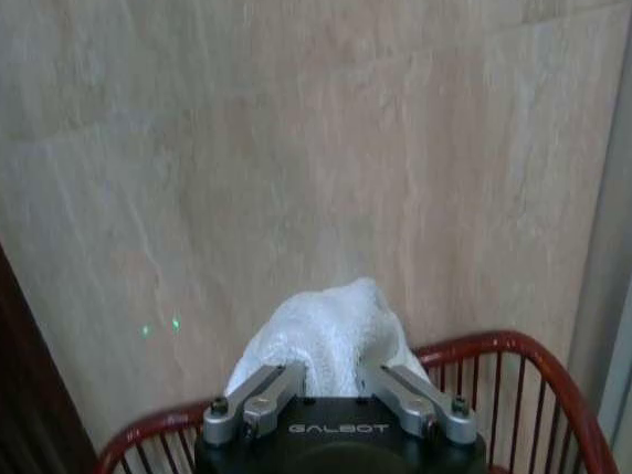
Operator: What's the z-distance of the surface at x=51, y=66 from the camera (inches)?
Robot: 9.5 inches
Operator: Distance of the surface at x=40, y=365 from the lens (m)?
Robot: 0.299 meters
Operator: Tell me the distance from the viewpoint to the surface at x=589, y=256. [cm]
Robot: 34.0 centimeters
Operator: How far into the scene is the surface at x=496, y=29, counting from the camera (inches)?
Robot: 10.6 inches
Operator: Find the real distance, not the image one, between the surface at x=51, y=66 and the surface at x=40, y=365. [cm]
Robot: 18.5 centimeters
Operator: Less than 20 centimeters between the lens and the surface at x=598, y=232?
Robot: no
